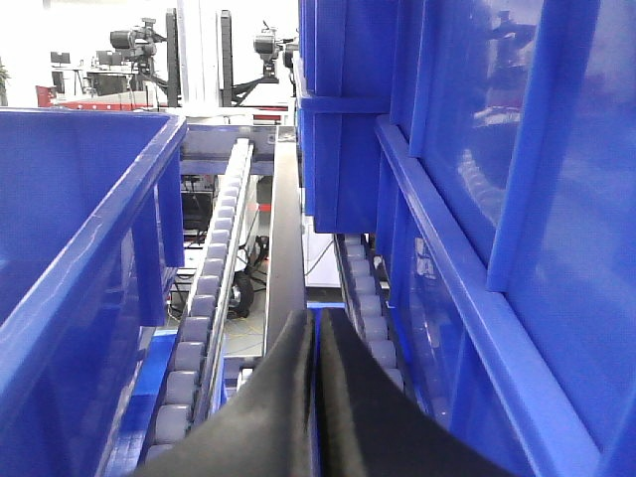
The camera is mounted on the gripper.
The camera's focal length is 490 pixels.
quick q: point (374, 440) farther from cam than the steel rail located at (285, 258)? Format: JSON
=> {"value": false}
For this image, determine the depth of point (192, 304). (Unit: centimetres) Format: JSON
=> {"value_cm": 51.2}
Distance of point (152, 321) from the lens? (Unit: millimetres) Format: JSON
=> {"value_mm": 434}
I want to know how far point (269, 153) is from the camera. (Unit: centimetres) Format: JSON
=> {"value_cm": 104.8}
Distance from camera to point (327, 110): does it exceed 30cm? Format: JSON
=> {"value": true}
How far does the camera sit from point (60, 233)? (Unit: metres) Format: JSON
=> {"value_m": 0.543}
